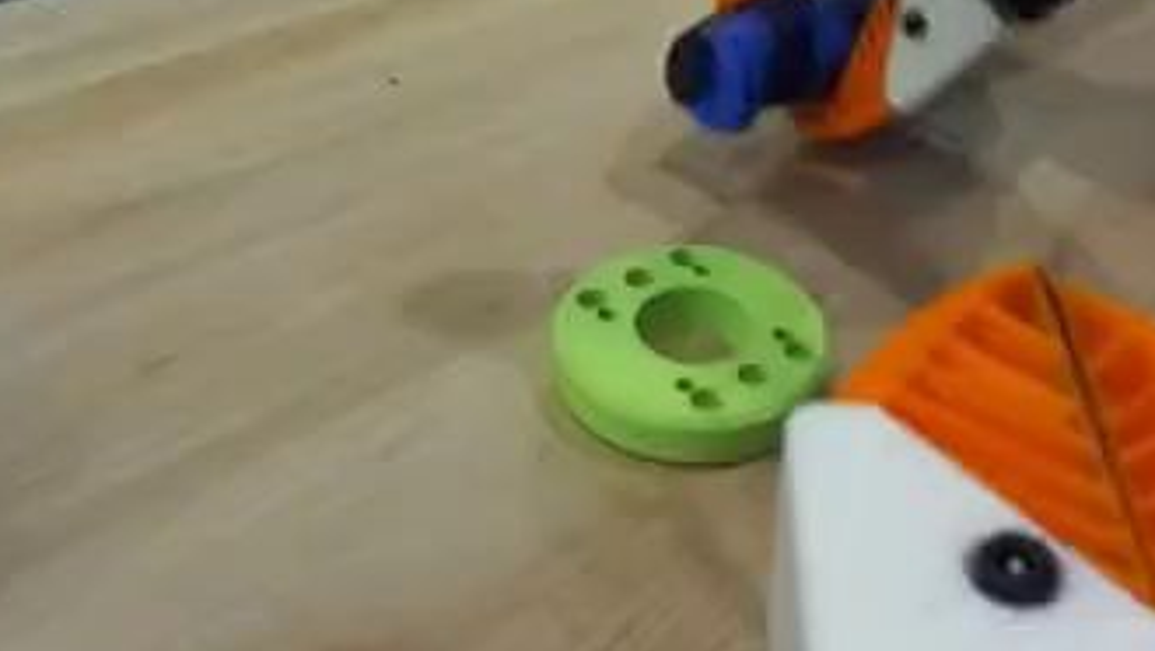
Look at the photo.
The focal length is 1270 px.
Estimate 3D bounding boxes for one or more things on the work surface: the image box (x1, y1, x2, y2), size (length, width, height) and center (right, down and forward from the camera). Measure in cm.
- green ring: [553, 245, 833, 466], [8.4, 8.2, 2.1], [3.6, 1.1, 41.0] cm

